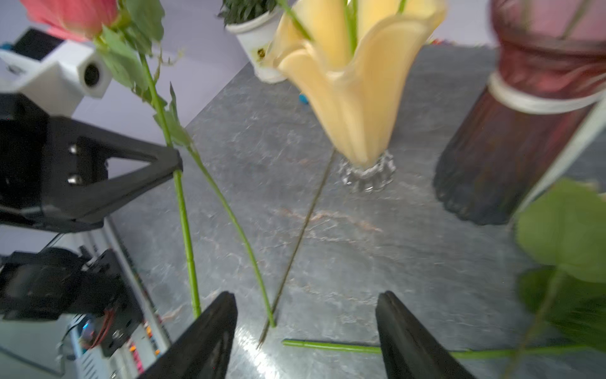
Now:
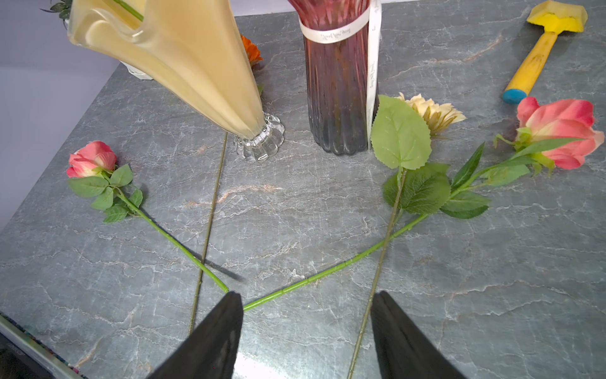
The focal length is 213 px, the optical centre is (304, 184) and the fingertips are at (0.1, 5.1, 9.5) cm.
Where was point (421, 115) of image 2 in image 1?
out of view
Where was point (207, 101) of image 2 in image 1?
[348, 131]
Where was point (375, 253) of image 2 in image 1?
[495, 361]
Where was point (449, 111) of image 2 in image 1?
out of view
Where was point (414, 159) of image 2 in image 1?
[586, 268]
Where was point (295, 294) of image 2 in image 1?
[377, 358]
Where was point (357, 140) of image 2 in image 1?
[493, 211]
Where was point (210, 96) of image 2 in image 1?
[353, 128]
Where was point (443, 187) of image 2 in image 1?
out of view
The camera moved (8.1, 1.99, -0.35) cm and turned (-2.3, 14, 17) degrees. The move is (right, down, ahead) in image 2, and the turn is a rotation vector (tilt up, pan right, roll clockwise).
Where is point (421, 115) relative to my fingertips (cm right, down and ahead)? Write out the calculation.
Match in image 1: out of view, so can't triangulate
Depth by eye ~ 25.3 cm
Right of the camera ~ 13.9 cm
Down from the camera ~ -7.6 cm
From the fingertips = (right, down, depth) - fingertips = (13.9, -7.6, 25.3) - (0.1, 5.1, 9.5) = (13.8, -12.7, 15.8) cm
Between the fingers? no
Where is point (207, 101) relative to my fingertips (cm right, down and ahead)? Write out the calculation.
Match in image 1: (348, 131)
Lens distortion: small
With the camera's turn undone = (348, 131) rotated by (2.3, -14, -17) degrees = (278, 120)
Disparity in x = 278 - 207 = 71 px
Pixels from centre = 278 - 304 = -26 px
Depth = (focal length * move right - pixels from centre * move ahead) / disparity = (213 * 8.1 - (-26) * (-0.35)) / 71 = (1725.3 - 9.1) / 71 = 1716.2 / 71 = 24.2 cm
Right of the camera ~ -11.1 cm
Down from the camera ~ -8.8 cm
From the fingertips = (right, down, depth) - fingertips = (-11.1, -8.8, 24.2) - (0.1, 5.1, 9.5) = (-11.2, -13.9, 14.7) cm
Between the fingers? no
